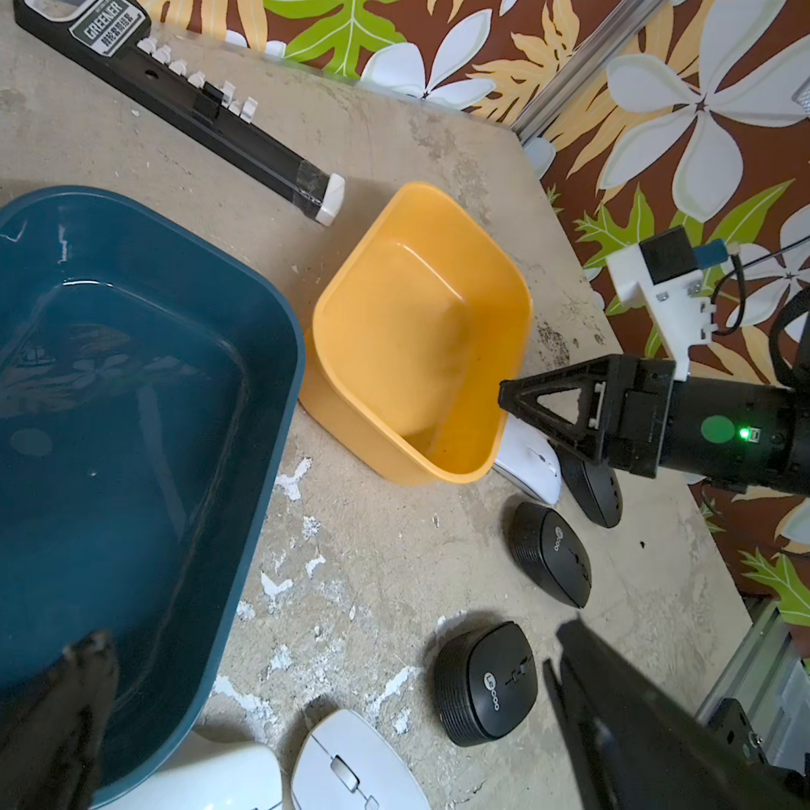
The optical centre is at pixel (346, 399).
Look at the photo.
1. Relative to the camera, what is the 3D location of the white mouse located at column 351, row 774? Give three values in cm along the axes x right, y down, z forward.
(0.4, 18.9, 24.2)
